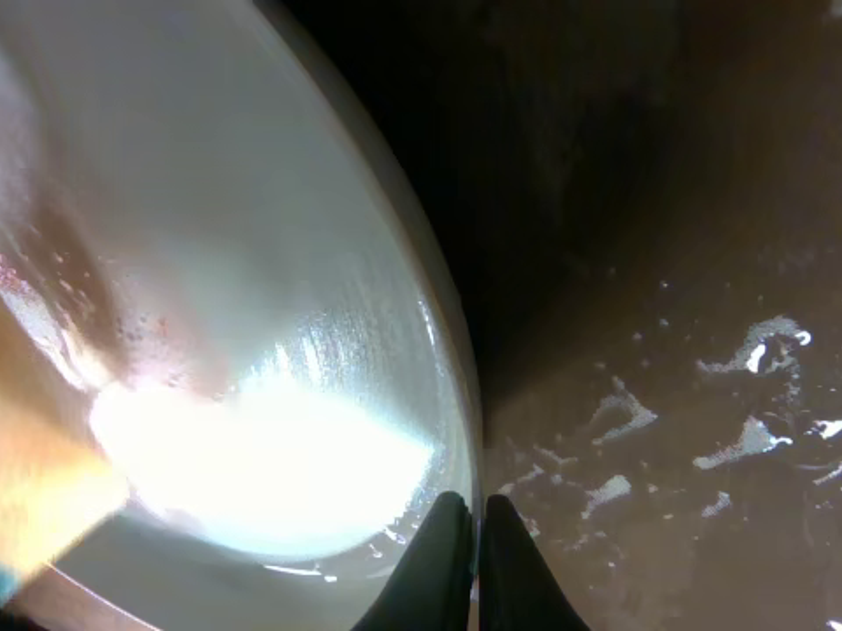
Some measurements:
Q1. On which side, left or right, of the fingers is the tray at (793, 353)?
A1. My answer: right.

